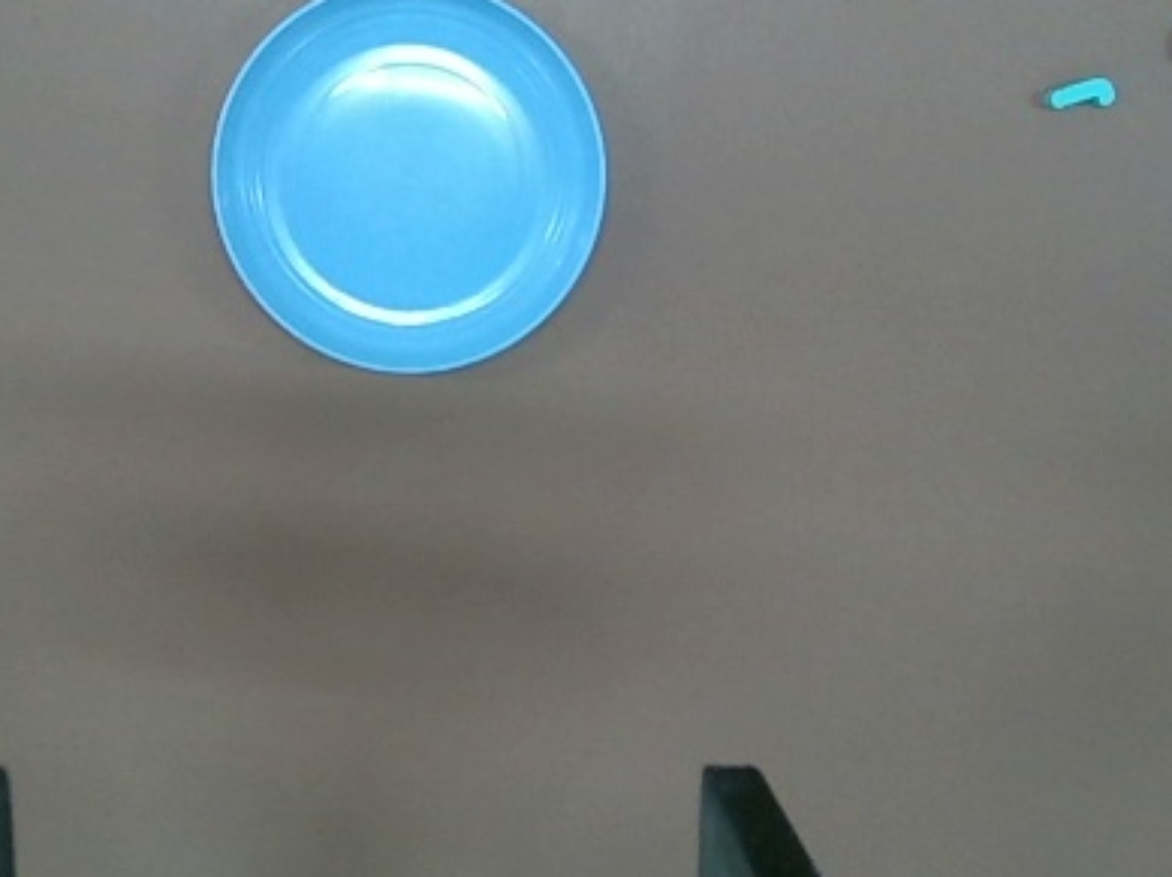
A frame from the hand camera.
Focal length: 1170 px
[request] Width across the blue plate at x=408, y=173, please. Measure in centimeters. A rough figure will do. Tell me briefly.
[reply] The blue plate at x=408, y=173 is approximately 20 cm in width.
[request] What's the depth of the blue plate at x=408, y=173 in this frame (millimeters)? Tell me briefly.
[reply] Along the camera's viewing axis, the blue plate at x=408, y=173 is 602 mm out.
